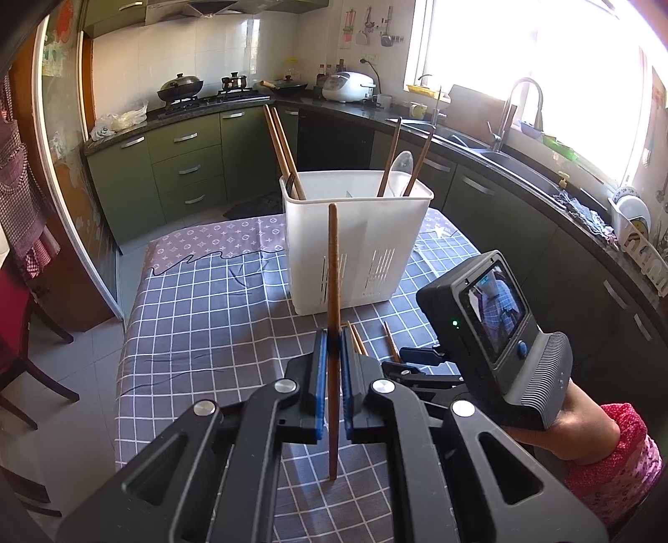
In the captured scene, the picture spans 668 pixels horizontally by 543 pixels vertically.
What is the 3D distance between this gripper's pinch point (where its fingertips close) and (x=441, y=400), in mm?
90

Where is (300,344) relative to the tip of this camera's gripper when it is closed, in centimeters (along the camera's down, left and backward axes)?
(4.5, 3.5, -15.1)

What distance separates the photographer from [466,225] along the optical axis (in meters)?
0.818

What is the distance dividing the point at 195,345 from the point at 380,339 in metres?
0.221

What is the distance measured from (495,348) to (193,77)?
191.0 cm

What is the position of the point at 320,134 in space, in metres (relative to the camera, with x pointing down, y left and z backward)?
(-0.751, 0.063, -1.241)

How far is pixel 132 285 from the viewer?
46.52 inches

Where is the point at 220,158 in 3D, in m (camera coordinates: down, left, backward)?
(-0.756, 0.728, -1.447)

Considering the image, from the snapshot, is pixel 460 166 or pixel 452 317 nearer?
pixel 452 317

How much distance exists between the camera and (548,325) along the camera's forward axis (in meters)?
0.649

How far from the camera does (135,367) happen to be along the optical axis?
0.225m

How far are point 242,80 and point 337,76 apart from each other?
0.692 meters

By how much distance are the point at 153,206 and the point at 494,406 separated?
1815 millimetres

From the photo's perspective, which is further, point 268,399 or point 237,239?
point 237,239

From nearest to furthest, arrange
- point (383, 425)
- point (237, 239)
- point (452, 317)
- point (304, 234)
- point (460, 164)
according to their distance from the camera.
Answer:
point (383, 425)
point (452, 317)
point (304, 234)
point (237, 239)
point (460, 164)

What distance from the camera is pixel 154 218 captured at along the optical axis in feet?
4.531

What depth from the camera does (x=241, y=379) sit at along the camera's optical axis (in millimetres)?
243

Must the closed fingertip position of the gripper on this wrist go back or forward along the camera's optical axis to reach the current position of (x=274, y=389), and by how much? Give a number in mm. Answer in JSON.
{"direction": "back", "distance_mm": 53}

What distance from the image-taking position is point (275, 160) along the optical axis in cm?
173.0

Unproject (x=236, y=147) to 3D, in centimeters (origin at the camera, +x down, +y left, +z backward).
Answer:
(-83.7, 63.2, -147.1)

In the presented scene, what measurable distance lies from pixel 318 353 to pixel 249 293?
0.821 ft

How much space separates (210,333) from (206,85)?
2.029 meters

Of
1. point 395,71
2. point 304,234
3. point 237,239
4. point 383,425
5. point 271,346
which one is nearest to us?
point 383,425

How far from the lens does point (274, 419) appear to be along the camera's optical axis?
0.216 ft

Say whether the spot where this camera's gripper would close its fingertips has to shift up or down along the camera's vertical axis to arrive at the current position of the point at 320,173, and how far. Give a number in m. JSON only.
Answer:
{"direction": "up", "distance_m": 0.137}

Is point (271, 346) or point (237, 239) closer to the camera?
point (271, 346)

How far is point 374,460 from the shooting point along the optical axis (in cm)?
19.3
